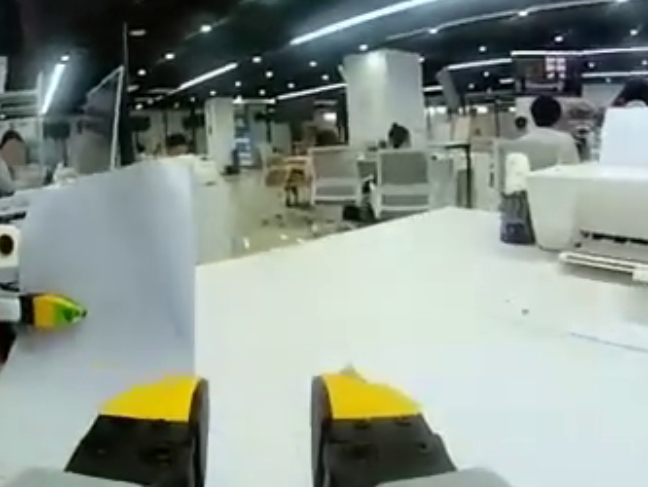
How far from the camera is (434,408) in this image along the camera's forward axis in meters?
0.316

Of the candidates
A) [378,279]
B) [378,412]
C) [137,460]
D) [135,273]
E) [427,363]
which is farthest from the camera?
[378,279]

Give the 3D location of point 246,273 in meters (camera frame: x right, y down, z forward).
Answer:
(-0.132, 0.053, 0.691)

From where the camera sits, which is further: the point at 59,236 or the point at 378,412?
the point at 59,236

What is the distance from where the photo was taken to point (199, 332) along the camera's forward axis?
0.468 m

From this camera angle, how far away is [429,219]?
1078 millimetres

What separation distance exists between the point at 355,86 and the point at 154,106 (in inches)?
106.56

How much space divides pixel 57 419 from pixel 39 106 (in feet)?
15.524

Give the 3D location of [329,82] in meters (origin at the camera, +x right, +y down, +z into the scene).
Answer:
(0.122, -2.191, 5.334)

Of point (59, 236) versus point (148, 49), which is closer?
point (59, 236)

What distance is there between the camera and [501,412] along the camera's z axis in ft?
0.976

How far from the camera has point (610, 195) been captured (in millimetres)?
568

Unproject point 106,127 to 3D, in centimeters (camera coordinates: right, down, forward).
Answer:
(-46.2, -24.3, 76.0)

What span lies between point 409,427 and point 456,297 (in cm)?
48.9

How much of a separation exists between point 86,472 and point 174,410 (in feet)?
0.097

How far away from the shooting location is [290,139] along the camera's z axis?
5.218 m

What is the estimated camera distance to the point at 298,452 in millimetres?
272

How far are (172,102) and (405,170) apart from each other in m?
3.007

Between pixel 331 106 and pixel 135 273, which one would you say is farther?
pixel 331 106

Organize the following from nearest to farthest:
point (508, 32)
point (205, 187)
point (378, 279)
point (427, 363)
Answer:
1. point (427, 363)
2. point (378, 279)
3. point (205, 187)
4. point (508, 32)

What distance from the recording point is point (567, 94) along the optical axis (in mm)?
2562

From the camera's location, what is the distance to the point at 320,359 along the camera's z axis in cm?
40.9

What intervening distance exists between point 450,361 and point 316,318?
184 mm
